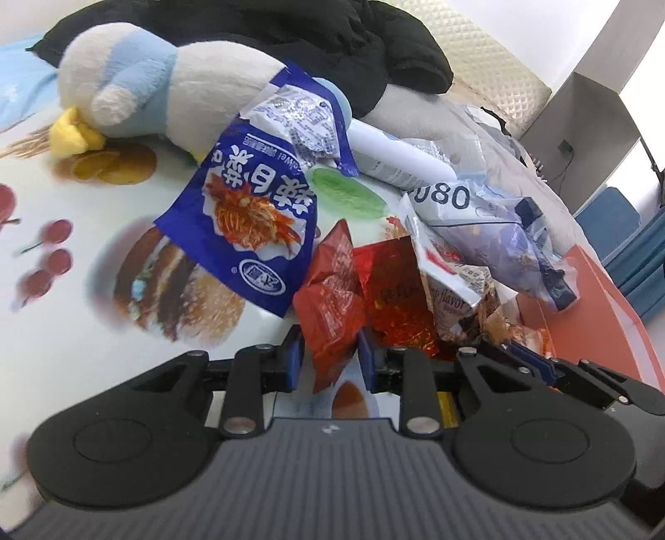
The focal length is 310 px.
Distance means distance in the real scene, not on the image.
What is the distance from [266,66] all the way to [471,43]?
170.7cm

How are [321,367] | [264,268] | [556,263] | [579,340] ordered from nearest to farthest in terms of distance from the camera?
[321,367], [264,268], [579,340], [556,263]

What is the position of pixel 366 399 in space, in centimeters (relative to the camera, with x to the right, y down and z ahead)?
(2.1, 8.7, 17.8)

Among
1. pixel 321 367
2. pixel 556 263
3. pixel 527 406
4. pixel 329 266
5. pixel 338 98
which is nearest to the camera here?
pixel 527 406

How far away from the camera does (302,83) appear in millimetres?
199

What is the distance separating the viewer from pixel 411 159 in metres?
0.35

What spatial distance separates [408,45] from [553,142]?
1731 mm

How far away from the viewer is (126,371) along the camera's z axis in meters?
0.12

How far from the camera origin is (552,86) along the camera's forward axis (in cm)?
134.6

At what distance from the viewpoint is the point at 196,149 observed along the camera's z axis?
217 mm

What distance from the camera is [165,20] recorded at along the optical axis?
29.5 cm

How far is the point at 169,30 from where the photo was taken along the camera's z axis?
302 mm

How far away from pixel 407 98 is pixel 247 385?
0.54 m

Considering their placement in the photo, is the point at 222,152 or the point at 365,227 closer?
the point at 222,152

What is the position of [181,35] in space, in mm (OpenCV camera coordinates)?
(-209, -314, 309)

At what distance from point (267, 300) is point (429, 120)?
17.50 inches

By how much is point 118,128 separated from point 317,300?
0.20 m

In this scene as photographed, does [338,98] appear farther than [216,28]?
No

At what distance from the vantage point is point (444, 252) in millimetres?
317

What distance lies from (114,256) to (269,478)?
0.17 m

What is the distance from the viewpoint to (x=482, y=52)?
4.217ft

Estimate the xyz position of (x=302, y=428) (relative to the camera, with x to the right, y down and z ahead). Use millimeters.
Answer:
(-6, 36, 60)

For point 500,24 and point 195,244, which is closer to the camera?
point 195,244
